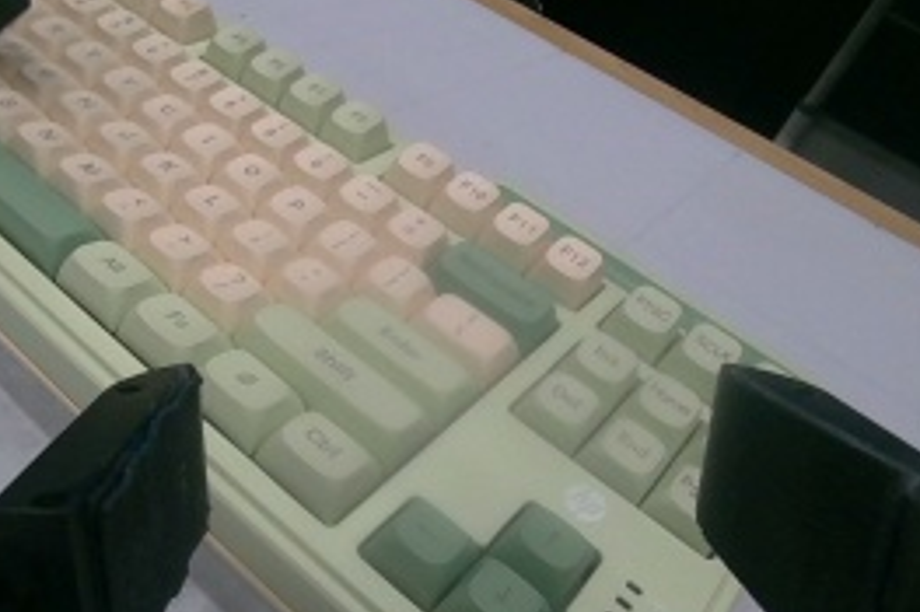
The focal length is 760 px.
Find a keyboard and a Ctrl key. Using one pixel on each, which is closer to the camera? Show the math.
Keyboard: at (169, 208), depth ~ 20.9 cm
Ctrl key: at (316, 459), depth ~ 15.8 cm
Depths: 15.8 < 20.9
Answer: Ctrl key
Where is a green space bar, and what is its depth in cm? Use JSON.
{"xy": [33, 215], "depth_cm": 18.8}
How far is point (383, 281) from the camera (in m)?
0.20
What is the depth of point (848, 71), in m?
1.40
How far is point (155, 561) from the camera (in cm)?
8.3
